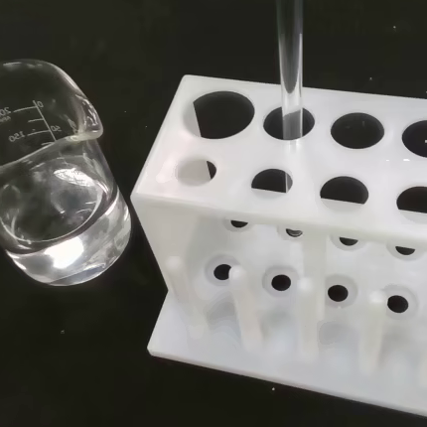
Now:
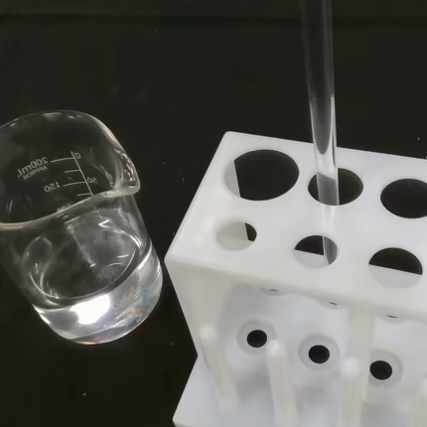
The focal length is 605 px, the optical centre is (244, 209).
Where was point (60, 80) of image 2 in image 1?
[16, 34]
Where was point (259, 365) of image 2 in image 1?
[226, 295]
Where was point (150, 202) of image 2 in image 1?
[116, 153]
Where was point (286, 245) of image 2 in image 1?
[244, 179]
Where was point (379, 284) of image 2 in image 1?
[330, 209]
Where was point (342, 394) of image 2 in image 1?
[300, 312]
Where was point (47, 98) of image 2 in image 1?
[4, 52]
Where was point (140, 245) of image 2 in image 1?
[107, 191]
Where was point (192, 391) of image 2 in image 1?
[164, 322]
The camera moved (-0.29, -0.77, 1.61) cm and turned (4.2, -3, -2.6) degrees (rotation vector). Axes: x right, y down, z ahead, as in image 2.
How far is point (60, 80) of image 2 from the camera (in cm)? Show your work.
Match in image 1: (16, 34)
Lens distortion: small
Without the rotation = (16, 34) rotated by (-4.2, 3, 2.6) degrees = (62, 75)
Parallax in y = 75 - 80 = -5 px, too small to triangulate
Depth ~ 44.8 cm
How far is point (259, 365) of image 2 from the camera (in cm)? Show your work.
Match in image 1: (226, 295)
Lens distortion: small
Without the rotation = (226, 295) rotated by (-4.2, 3, 2.6) degrees = (253, 341)
Parallax in y = 341 - 365 = -24 px
Pixels from centre = 341 - 209 = 132 px
Depth = (focal length * move down - pixels from centre * move ahead) / parallax = (605 * (-0.77) - 132 * 1.61) / (-24) = (-465.85 - 212.52) / (-24) = -678.37 / (-24) = 28.3 cm
